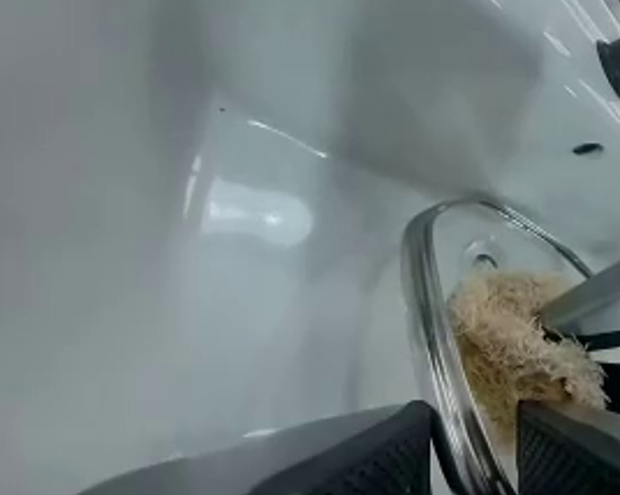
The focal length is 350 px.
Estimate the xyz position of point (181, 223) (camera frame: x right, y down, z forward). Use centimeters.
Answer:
(-5.5, -1.0, 15.9)

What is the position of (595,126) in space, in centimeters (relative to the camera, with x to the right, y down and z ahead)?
(16.5, -7.6, 15.4)

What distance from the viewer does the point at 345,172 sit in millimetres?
201

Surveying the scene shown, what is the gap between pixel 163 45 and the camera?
0.410 ft

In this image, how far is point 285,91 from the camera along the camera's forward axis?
0.554 ft

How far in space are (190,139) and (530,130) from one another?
17.8cm

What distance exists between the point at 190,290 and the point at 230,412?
0.05 meters

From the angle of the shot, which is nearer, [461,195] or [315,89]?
[315,89]

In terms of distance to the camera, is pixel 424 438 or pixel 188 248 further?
pixel 188 248

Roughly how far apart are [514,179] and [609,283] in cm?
12.9

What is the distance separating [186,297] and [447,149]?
6.11 inches

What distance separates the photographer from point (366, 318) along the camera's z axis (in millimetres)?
193

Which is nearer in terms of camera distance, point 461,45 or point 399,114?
point 461,45

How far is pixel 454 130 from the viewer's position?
17.8cm

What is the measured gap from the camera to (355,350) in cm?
18.5

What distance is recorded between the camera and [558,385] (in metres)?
0.09

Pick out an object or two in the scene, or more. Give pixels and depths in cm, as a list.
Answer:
- scrubber [514, 343]: 9.9 cm

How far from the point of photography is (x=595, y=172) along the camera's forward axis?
0.611 feet
